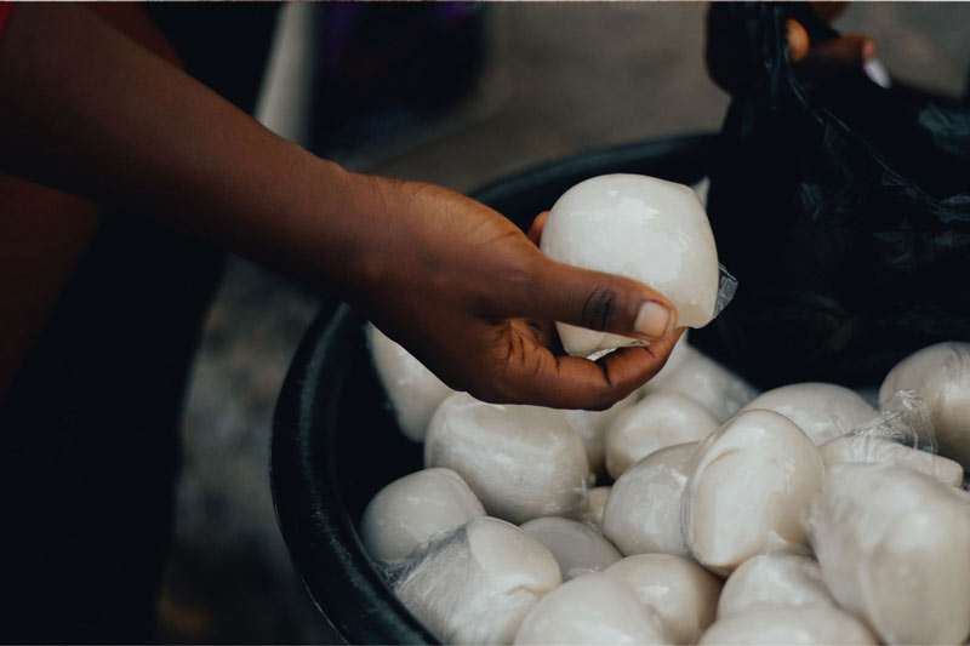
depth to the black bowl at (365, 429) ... 68.4 centimetres
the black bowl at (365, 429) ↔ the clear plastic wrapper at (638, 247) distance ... 19.3 centimetres
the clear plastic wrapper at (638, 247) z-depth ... 57.4 centimetres
